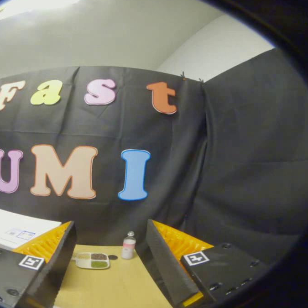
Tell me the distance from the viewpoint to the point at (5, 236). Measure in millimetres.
About 180 mm.
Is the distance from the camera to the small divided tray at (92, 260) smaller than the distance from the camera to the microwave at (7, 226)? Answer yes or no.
No.
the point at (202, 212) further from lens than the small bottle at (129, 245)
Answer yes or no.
Yes.
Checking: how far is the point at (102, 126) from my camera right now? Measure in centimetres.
About 71.9 cm.
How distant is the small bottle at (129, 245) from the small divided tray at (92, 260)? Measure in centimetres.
About 19.6 cm.
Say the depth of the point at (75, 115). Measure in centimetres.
About 68.1 cm.
